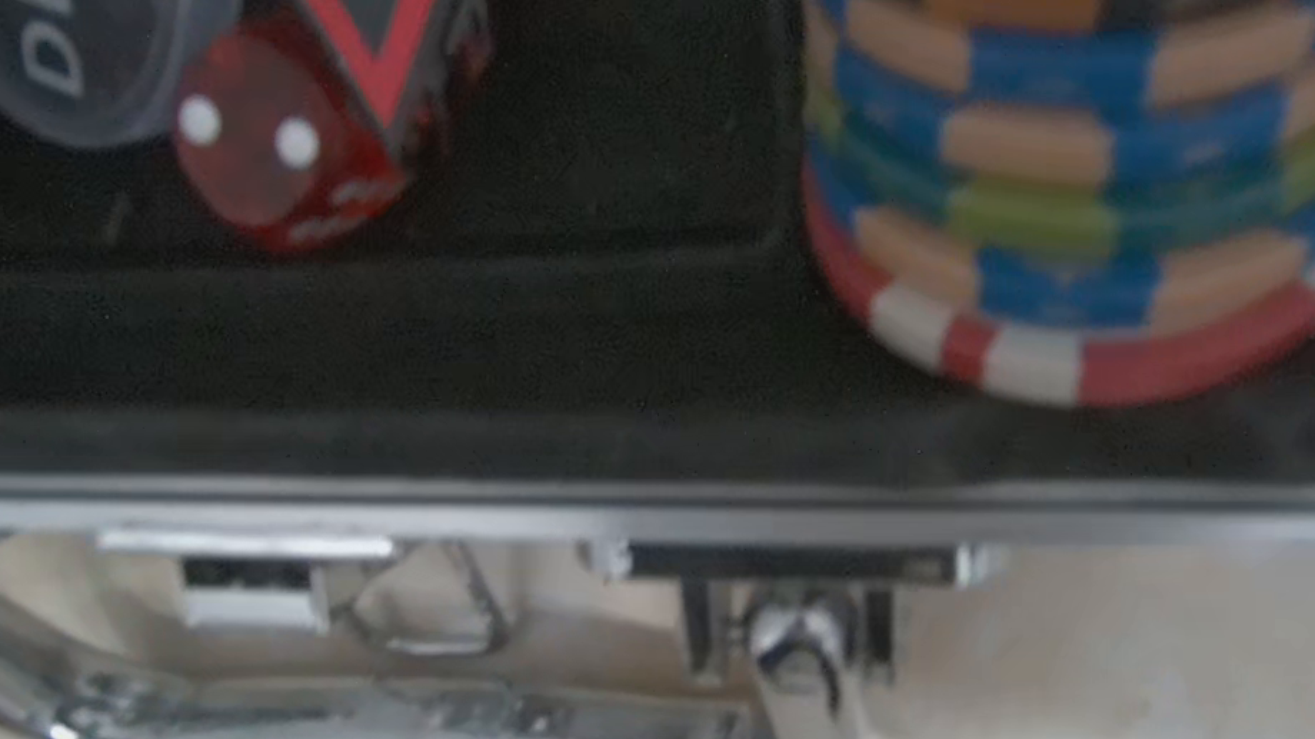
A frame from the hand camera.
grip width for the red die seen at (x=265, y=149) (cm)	1.7
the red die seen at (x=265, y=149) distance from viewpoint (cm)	8.8
